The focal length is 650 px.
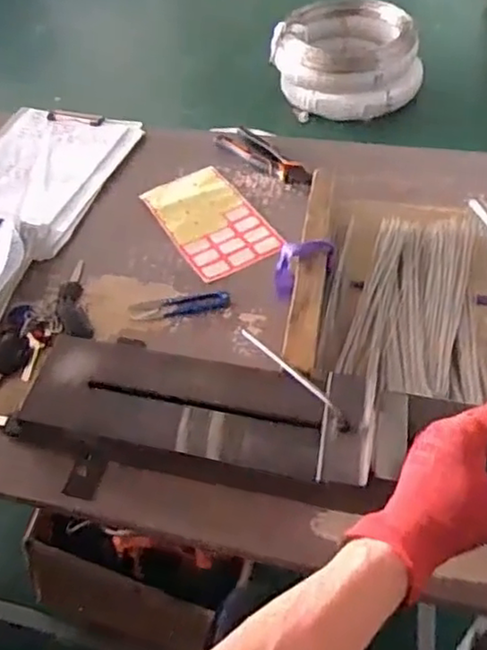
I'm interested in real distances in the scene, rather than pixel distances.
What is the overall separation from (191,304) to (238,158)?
0.252 m

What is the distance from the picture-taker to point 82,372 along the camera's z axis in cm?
64.1

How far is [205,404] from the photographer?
60.6 centimetres

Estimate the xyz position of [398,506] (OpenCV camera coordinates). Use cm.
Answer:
(10.6, 12.2, 48.2)

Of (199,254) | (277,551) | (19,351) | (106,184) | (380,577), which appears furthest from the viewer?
(106,184)

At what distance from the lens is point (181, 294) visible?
747mm

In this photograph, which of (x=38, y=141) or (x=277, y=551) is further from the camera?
(x=38, y=141)

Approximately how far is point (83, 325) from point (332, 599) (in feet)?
1.320

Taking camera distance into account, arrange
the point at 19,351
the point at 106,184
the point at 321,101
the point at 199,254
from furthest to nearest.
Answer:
the point at 321,101 → the point at 106,184 → the point at 199,254 → the point at 19,351

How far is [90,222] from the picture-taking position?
82.5cm

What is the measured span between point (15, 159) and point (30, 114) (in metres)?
0.096

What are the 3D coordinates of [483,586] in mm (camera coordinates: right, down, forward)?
(185, 199, 557)

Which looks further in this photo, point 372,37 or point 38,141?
point 372,37

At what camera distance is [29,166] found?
2.900ft

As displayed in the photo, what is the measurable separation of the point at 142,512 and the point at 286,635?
231mm

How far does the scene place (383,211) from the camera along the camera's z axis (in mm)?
782

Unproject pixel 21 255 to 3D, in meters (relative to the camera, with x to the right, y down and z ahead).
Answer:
(-0.259, -0.082, 0.739)

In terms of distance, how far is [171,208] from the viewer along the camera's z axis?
0.825 meters

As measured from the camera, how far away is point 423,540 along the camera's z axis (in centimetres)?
46.1

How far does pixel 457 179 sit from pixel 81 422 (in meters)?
0.569

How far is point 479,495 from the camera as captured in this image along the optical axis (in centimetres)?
47.6

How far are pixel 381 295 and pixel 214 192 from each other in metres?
0.269

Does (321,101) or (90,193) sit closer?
(90,193)
